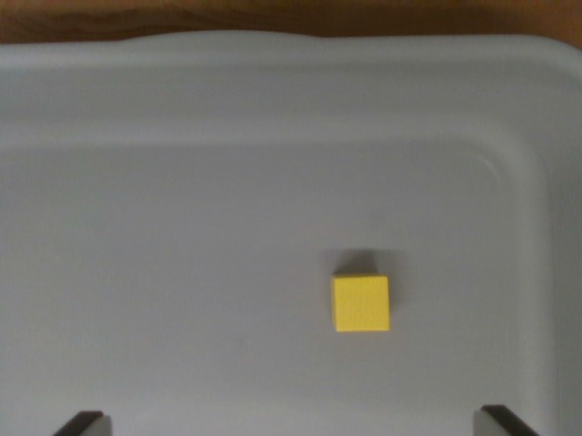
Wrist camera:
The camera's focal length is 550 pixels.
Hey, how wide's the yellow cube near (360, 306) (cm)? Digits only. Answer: 4.6
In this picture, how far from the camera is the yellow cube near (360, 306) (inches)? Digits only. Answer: 17.9
